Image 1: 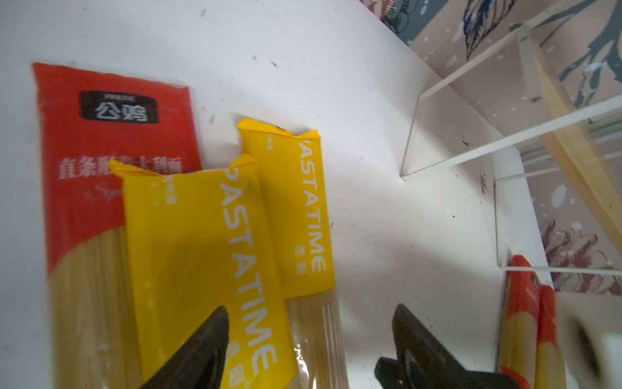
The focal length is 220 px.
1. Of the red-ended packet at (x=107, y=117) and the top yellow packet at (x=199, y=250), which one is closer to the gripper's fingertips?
the top yellow packet
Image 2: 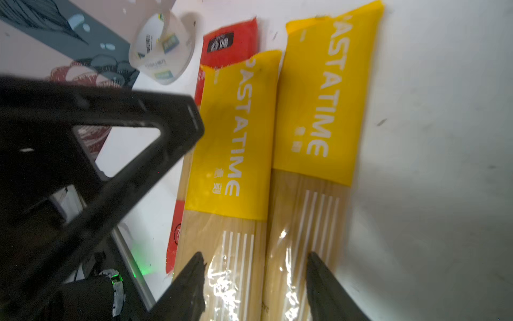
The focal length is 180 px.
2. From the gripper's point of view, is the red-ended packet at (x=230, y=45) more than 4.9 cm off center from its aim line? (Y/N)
Y
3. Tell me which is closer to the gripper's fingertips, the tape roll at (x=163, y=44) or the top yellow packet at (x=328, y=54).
the top yellow packet
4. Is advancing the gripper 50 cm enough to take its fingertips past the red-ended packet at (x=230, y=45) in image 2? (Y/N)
Y
